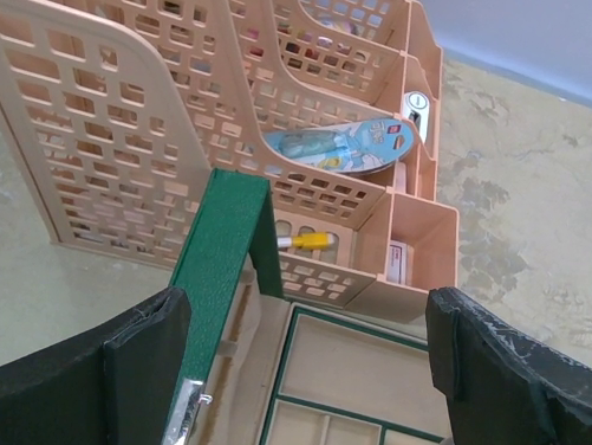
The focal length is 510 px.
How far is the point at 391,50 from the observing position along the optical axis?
497 millimetres

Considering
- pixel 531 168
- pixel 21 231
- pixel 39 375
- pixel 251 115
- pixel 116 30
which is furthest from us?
pixel 531 168

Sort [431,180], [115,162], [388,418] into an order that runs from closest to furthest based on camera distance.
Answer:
[115,162], [388,418], [431,180]

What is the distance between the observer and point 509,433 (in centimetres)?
8.6

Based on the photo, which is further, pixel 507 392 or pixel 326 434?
pixel 326 434

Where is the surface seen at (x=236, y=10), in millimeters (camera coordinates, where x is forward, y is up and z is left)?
(391, 163, 45)

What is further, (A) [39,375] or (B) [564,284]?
(B) [564,284]

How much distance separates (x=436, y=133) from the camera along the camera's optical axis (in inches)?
20.72

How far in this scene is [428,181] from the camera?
1.661 feet

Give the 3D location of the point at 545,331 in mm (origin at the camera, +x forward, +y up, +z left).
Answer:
(507, -114, -259)

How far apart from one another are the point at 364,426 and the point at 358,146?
0.230 metres

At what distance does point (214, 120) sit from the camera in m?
0.379

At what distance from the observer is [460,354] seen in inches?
4.66

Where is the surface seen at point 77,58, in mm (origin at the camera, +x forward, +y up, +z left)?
(224, 70, 93)

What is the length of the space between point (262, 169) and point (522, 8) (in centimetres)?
39.9

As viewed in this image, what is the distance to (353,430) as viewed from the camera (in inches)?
15.15

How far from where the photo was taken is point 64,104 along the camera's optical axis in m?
0.254

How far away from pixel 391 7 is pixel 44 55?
1.356ft

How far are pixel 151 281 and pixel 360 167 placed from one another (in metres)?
0.200

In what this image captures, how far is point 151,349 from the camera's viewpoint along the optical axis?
12.0 cm

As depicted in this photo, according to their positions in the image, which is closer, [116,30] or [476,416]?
[476,416]

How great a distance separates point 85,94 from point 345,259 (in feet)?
0.958

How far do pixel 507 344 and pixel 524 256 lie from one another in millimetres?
489
